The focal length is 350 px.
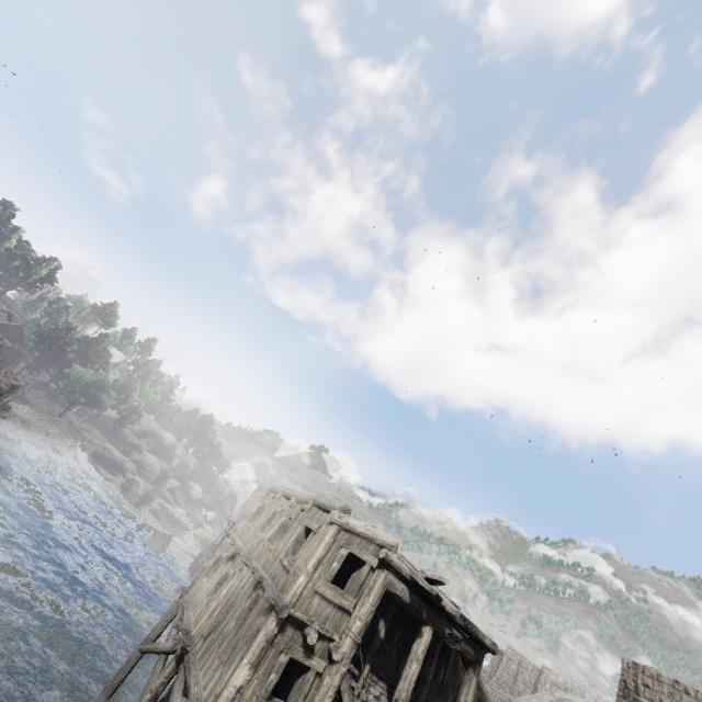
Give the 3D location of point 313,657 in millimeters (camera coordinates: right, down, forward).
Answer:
(-1004, 8134, 9312)

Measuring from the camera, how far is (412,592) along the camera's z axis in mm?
10875

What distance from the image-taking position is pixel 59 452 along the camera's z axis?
46.1m

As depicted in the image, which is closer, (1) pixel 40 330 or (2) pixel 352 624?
(2) pixel 352 624

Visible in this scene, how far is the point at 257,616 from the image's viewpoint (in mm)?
9789

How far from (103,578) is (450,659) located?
81.3 feet

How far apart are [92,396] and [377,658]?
233 ft

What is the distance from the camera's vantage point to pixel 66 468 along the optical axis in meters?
43.0

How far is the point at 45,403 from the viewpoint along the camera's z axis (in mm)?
61844

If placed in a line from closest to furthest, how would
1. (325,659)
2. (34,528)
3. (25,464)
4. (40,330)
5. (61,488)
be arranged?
(325,659) → (34,528) → (25,464) → (61,488) → (40,330)

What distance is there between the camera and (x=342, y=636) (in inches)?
386

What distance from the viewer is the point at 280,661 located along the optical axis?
895cm

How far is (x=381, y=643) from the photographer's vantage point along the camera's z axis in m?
12.0

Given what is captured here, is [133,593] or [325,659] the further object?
[133,593]

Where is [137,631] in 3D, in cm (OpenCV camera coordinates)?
(-1297, 1704, 2134)

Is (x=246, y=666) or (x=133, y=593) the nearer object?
(x=246, y=666)

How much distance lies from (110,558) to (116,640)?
12165mm

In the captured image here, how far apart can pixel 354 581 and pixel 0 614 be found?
16.7 m

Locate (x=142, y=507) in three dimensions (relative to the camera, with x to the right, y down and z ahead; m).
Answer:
(-31.70, 23.71, 53.25)

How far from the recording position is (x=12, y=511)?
80.6ft

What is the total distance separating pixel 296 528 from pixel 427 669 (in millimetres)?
6993

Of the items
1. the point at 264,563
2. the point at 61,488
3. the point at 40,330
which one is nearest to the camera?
the point at 264,563

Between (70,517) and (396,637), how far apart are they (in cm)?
3306
